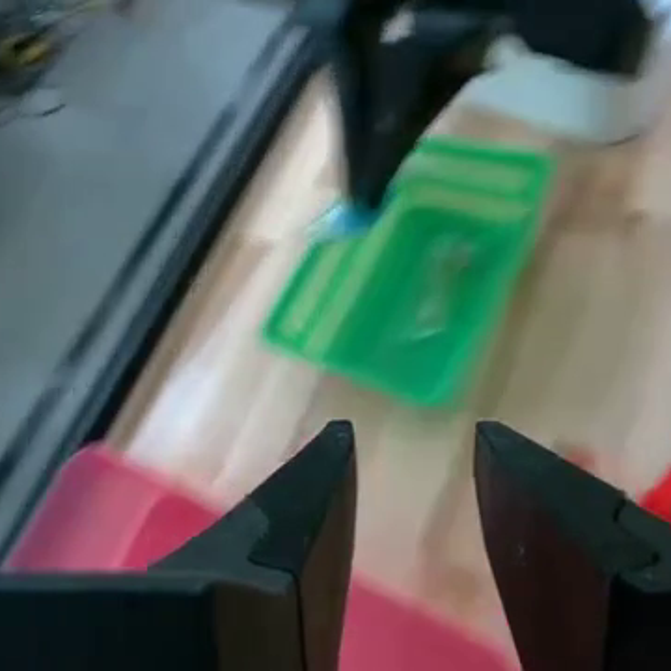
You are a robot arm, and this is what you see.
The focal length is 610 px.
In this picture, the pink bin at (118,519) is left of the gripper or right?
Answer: Left
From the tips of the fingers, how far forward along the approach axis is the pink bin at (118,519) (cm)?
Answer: 21.2 cm
